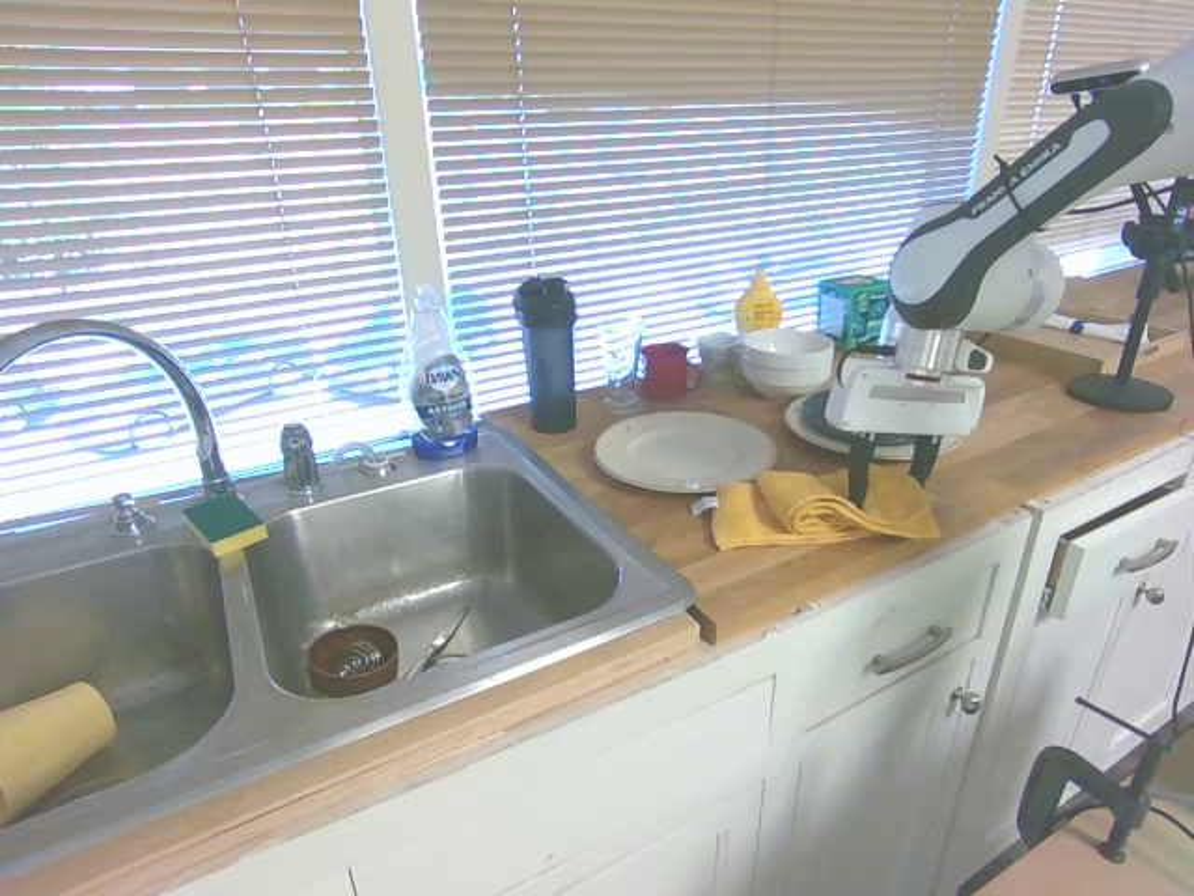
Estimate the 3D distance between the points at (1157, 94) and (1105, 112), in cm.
3.3
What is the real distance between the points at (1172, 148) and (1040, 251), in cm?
16.1
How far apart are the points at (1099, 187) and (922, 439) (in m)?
0.360
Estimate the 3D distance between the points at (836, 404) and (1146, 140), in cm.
35.7
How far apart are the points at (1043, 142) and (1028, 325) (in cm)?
19.4
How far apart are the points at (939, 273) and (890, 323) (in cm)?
15.7
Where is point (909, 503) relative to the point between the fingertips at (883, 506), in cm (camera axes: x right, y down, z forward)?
3.7, -0.4, 1.2
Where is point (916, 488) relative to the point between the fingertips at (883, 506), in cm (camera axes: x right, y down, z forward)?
4.1, -2.3, 0.0
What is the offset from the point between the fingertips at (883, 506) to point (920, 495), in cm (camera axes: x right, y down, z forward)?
4.5, -1.4, 0.0
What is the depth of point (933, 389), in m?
0.853
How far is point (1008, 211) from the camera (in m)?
0.629
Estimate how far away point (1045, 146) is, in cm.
60.6
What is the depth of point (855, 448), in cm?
86.0
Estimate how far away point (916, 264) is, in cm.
69.0
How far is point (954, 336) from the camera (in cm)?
80.6
